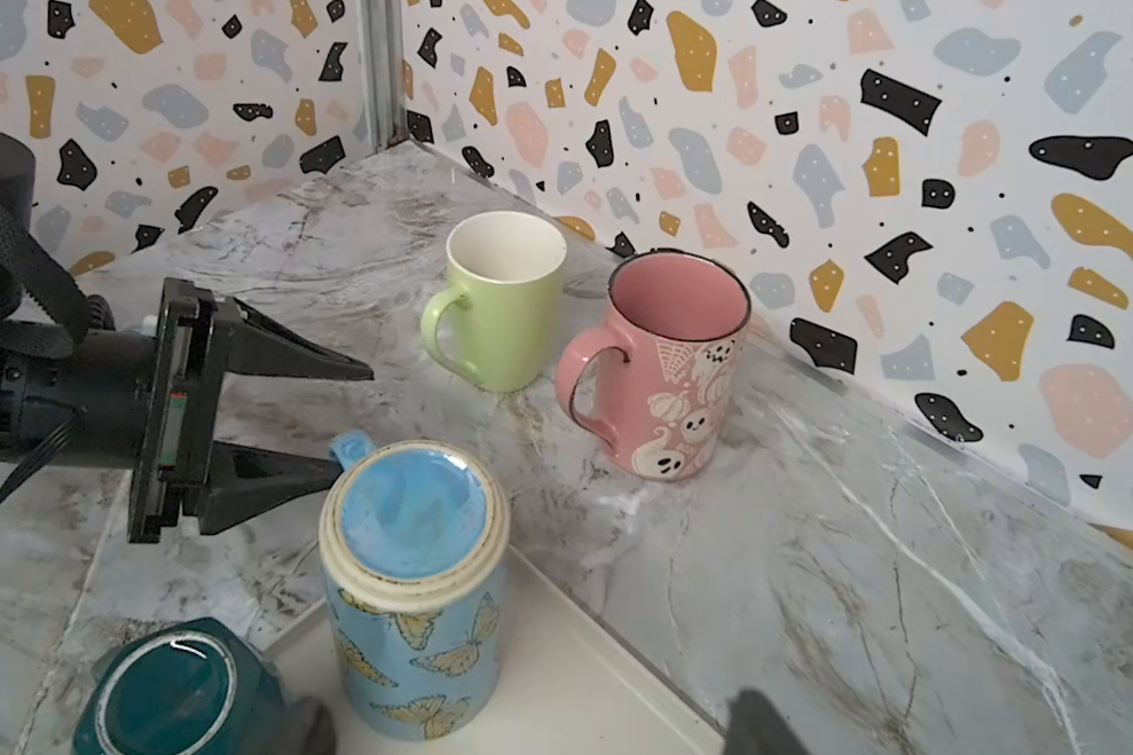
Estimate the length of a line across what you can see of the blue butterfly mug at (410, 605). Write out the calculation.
Real size ~ 13.4 cm
Edge pixels: (404, 739), (418, 440)
Apparent size = sqrt((418 - 404)**2 + (739 - 440)**2) = 299 px
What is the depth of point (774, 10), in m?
0.550
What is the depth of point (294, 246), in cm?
69.3
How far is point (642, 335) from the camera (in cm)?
44.3
